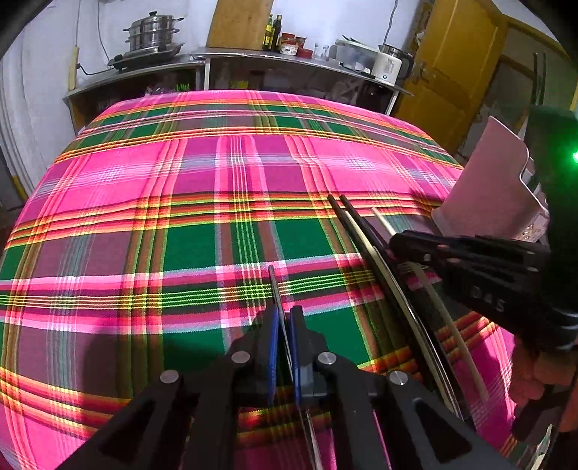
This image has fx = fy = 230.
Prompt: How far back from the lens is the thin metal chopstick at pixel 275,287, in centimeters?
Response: 13.6 centimeters

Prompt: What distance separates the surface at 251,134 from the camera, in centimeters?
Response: 25.6 centimeters

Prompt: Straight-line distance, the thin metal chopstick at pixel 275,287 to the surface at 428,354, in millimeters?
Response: 116 millimeters

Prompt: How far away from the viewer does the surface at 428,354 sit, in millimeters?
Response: 120 millimeters

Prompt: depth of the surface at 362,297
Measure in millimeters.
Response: 144 millimeters

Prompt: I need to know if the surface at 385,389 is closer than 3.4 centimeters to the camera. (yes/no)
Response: no

